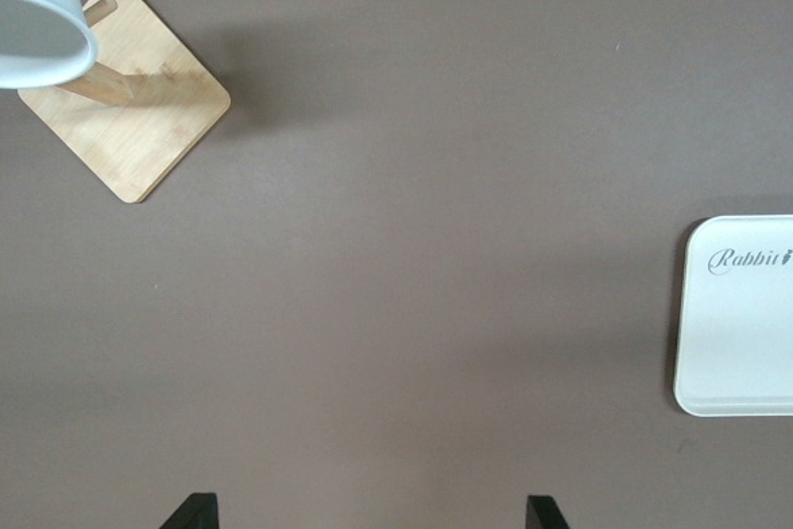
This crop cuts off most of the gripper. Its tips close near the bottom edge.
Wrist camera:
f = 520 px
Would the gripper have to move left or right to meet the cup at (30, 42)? Pretty sure it's left.
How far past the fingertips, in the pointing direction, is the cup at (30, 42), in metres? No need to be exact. The cup at (30, 42) is 0.17 m ahead.
